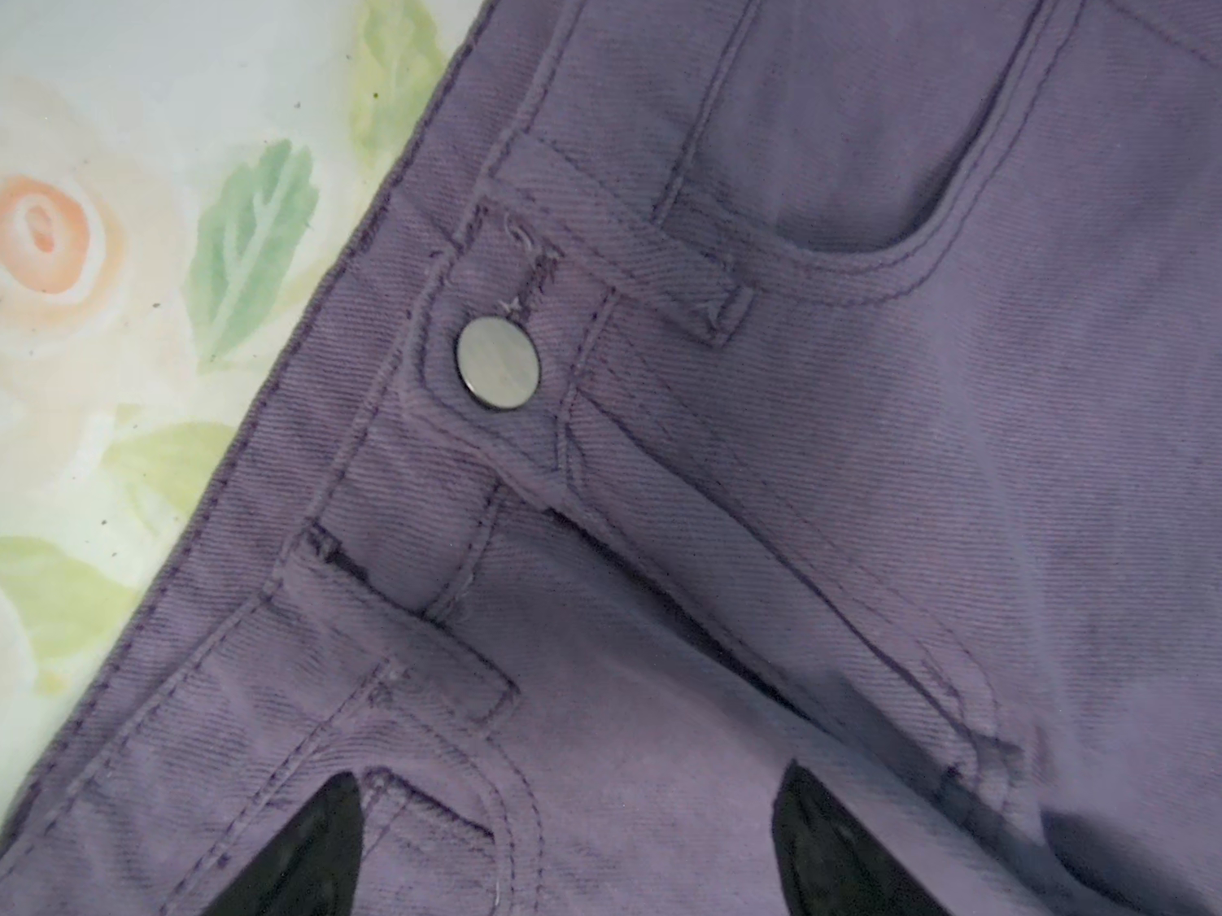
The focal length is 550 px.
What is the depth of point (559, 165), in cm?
12.0
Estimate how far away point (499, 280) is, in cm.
12.2
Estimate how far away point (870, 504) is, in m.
0.13
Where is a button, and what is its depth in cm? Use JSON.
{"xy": [497, 364], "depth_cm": 12.1}
